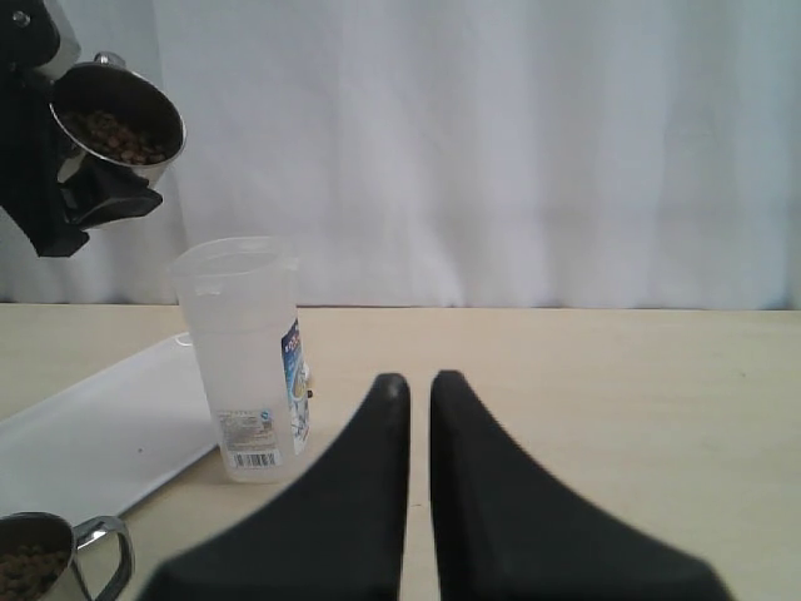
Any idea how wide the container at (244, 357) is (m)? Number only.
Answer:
0.07
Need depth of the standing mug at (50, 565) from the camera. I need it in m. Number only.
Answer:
0.32
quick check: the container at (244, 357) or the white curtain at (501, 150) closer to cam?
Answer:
container
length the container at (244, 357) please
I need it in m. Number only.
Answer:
0.18
